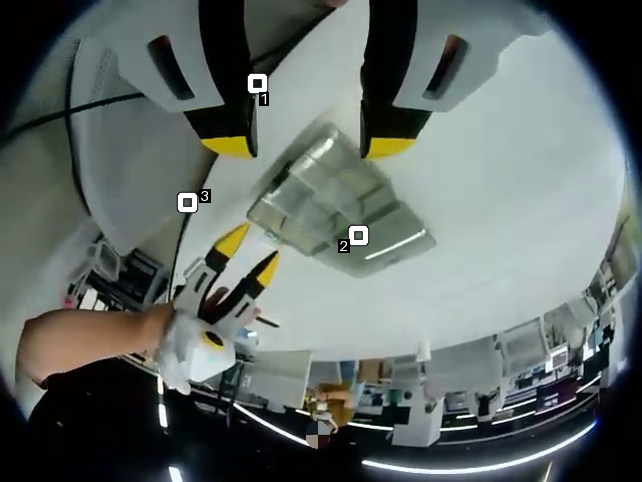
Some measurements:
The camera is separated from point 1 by 19 cm.
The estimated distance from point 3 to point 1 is 24 cm.
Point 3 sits 33 cm from the camera.
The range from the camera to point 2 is 31 cm.
